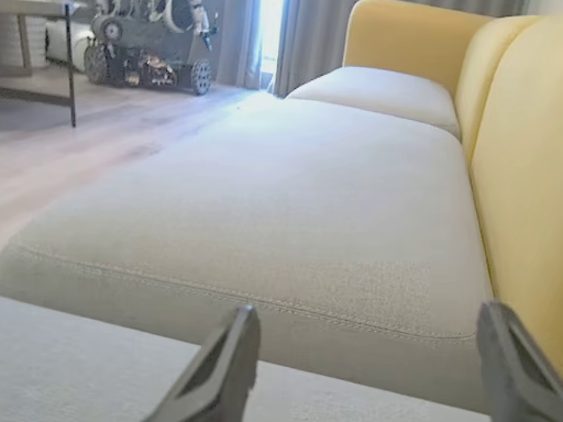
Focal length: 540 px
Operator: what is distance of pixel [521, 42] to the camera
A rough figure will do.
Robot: 118 cm
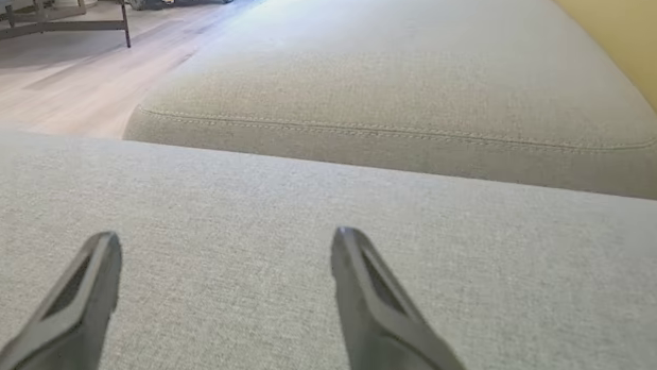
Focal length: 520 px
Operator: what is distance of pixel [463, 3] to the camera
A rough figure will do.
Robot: 92 cm
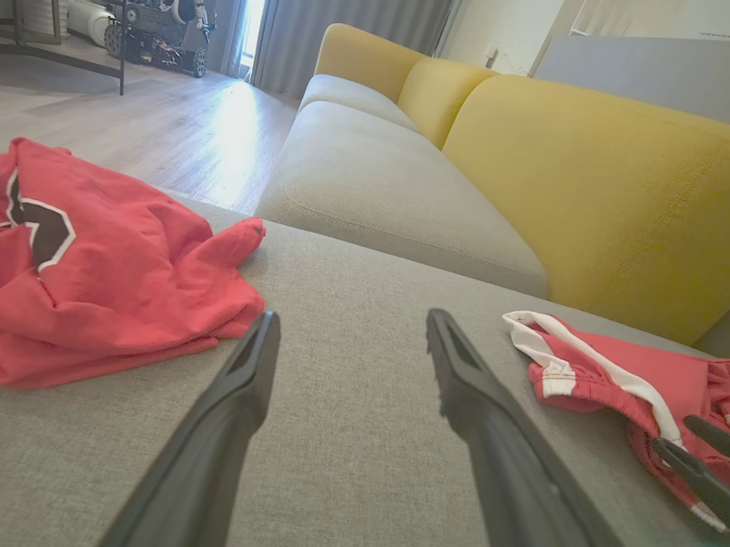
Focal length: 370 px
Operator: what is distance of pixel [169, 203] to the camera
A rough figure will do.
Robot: 28 cm
